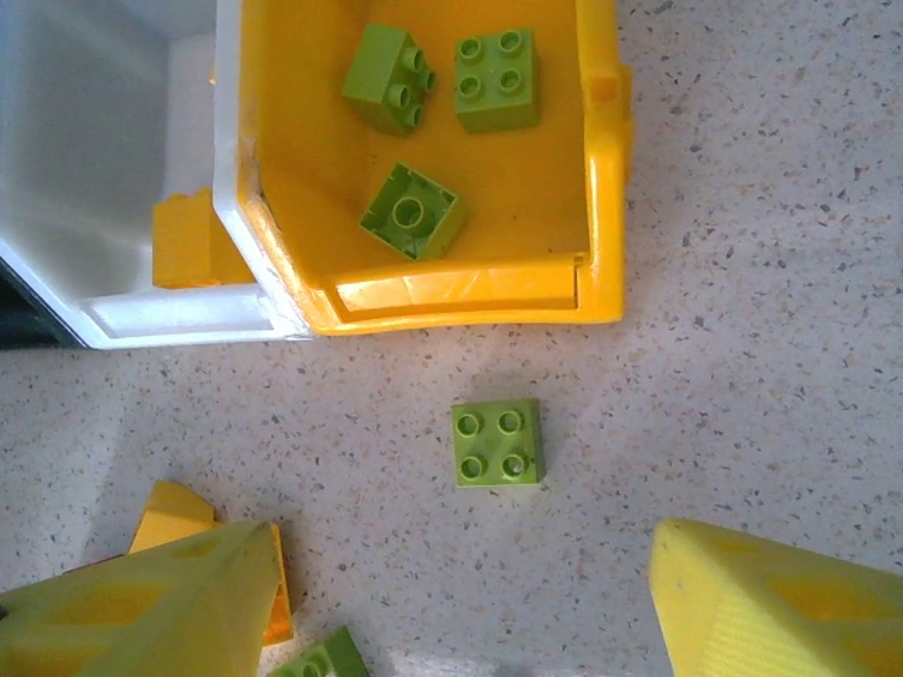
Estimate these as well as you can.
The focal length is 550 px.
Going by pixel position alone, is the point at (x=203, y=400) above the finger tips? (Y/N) Y.
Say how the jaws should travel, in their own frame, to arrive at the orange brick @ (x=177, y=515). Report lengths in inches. Using the gripper's own axes, the move from the fingertips to the orange brick @ (x=177, y=515) is 5.0 inches to the left, 4.2 inches down and 4.7 inches forward.
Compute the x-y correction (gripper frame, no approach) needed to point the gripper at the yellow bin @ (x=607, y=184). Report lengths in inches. Aligning the claw with the yellow bin @ (x=607, y=184) in the gripper's own frame takes 1.6 inches to the right and 1.7 inches up.
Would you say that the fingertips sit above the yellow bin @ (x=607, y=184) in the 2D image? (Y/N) N.
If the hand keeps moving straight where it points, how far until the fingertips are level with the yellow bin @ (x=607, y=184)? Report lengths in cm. 8.9 centimeters forward.
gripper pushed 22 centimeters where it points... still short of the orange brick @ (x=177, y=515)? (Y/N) N
